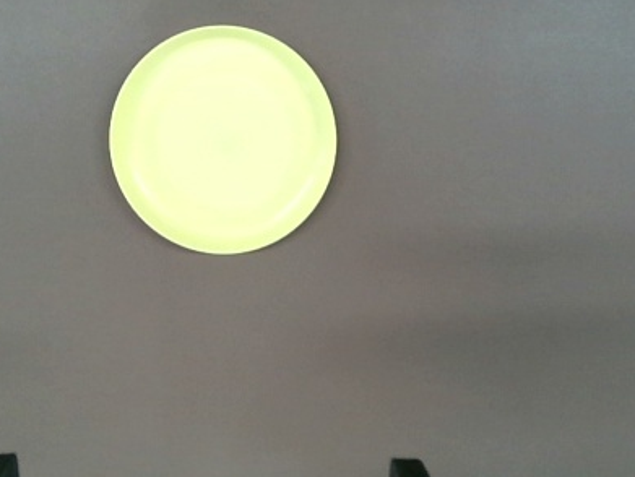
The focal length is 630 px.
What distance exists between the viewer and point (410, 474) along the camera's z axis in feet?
0.45

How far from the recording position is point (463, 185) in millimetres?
560

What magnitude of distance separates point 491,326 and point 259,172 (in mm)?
254

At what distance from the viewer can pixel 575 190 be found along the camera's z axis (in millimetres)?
571

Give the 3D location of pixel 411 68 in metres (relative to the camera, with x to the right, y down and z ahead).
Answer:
(0.077, -0.141, 0.534)

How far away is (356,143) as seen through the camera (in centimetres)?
54.2

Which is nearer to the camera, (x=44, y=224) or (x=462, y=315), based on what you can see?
(x=44, y=224)

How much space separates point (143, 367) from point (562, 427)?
39.9 centimetres

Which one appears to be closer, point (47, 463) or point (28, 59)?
point (28, 59)

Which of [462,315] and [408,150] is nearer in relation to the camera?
[408,150]

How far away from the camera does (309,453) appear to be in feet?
1.95

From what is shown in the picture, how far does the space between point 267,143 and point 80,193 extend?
16.6 cm

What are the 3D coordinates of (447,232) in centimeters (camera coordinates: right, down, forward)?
(11.3, -0.5, 56.7)

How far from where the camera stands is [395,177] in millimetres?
552

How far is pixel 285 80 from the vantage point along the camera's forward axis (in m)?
0.52

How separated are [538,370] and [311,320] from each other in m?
0.22

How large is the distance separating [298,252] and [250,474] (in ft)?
0.73

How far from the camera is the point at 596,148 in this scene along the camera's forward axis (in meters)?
0.57

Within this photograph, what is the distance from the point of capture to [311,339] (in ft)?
1.88

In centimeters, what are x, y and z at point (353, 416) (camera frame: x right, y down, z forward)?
(3.2, 16.7, 59.2)

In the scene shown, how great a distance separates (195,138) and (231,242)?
0.306ft

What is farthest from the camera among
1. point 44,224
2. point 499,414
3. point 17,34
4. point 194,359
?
point 499,414

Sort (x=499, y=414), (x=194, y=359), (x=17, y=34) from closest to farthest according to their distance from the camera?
1. (x=17, y=34)
2. (x=194, y=359)
3. (x=499, y=414)
